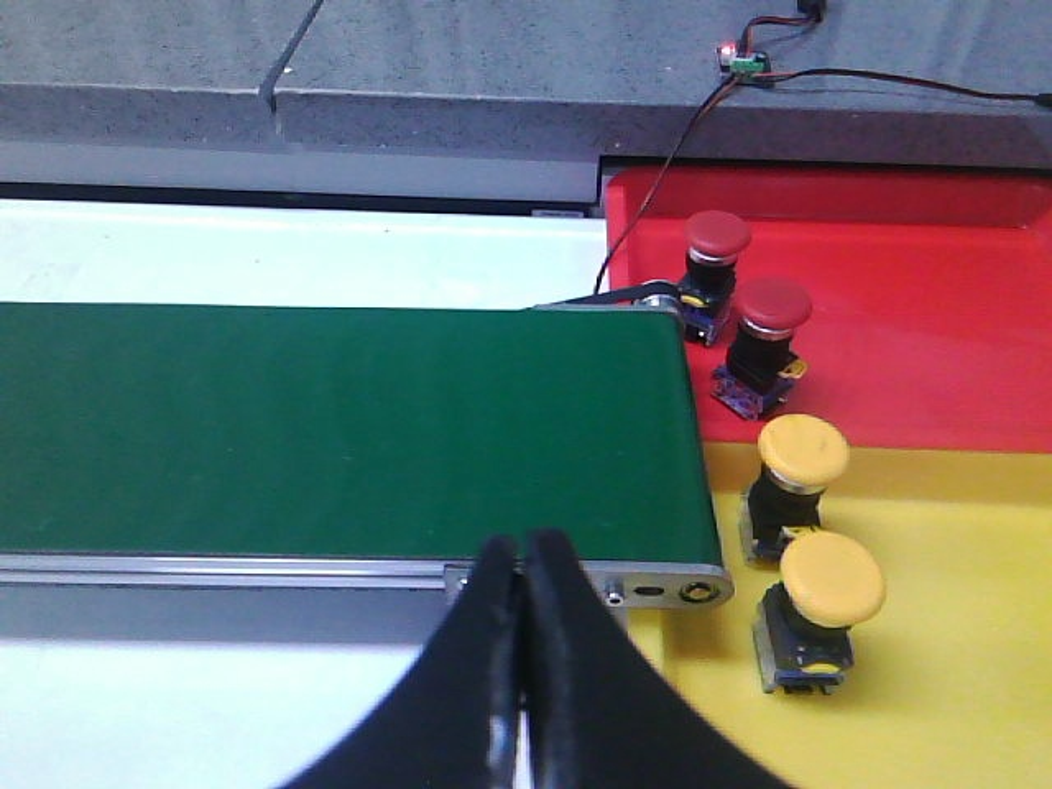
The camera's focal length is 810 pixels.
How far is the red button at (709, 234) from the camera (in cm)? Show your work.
True span ≈ 3.5 cm
Endpoints: (686, 234), (750, 234)
Apparent span = 750 - 686 = 64 px
Depth = focal length * true span / apparent span = 810 * 3.5 / 64 = 44.3 cm
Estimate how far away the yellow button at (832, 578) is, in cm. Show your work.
True span ≈ 3.5 cm
Endpoints: (811, 535), (855, 623)
Apparent span = sqrt((855 - 811)^2 + (623 - 535)^2) = 98 px
Depth = focal length * true span / apparent span = 810 * 3.5 / 98 = 28.9 cm
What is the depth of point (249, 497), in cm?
33.9
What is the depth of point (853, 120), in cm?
52.4
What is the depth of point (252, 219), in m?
0.599
